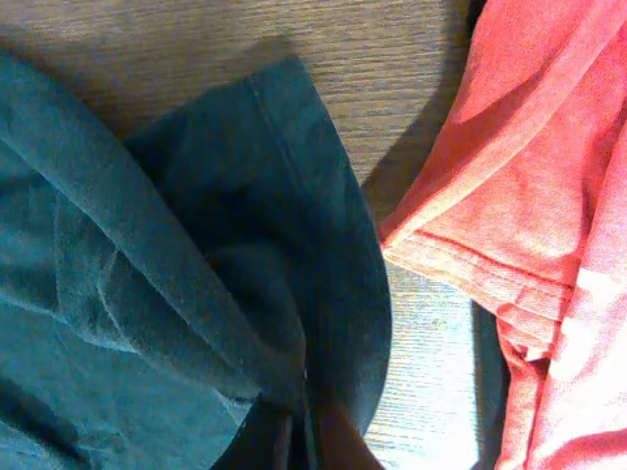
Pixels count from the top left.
| far object the surface at (169, 24) vs the surface at (447, 175) | The surface at (169, 24). |
| far object the surface at (32, 240) vs the surface at (537, 47) | The surface at (32, 240). |
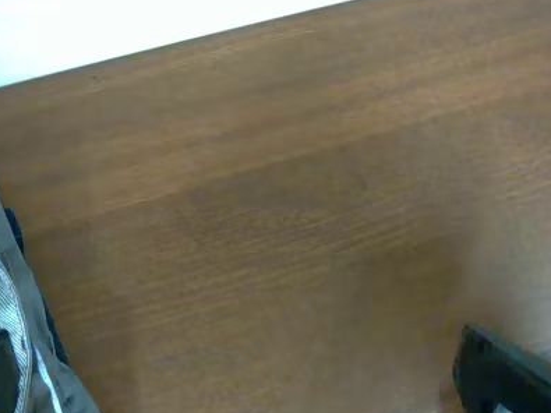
| far object the surface at (339, 299) vs the surface at (498, 76) | The surface at (498, 76). |
